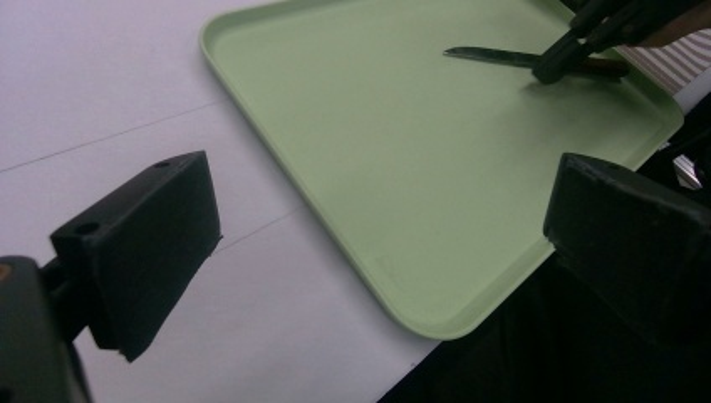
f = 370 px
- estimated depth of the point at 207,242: 8.8 centimeters.
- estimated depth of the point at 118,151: 20.4 centimeters.
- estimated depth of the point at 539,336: 23.8 centimeters.
